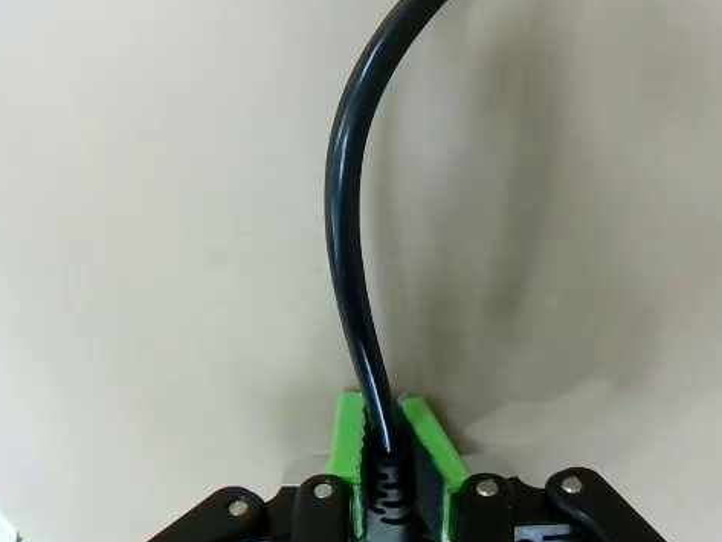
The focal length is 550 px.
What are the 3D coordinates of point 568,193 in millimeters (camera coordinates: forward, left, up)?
(123, -49, 18)

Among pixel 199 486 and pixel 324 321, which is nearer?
pixel 324 321

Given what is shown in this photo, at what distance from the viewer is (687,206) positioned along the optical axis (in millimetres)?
117

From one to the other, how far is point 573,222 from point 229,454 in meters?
0.131

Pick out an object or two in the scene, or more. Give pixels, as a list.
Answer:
- cable (339, 203)

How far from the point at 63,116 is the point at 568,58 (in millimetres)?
141

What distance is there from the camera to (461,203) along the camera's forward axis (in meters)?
0.130

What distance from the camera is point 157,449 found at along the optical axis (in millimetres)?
186

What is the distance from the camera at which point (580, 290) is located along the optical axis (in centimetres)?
13.1

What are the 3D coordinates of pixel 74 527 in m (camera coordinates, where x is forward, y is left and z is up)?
(0.224, 0.141, -0.124)

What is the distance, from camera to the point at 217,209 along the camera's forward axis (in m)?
0.146

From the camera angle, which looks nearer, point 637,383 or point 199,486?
point 637,383

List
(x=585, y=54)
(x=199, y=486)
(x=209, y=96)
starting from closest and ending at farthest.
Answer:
(x=585, y=54) → (x=209, y=96) → (x=199, y=486)

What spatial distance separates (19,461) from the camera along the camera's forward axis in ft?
0.708

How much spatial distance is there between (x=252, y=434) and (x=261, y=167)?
8.6 centimetres

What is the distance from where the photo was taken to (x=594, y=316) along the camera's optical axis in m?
0.132

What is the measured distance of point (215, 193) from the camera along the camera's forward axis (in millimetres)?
144

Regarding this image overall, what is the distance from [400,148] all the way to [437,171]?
0.40 inches
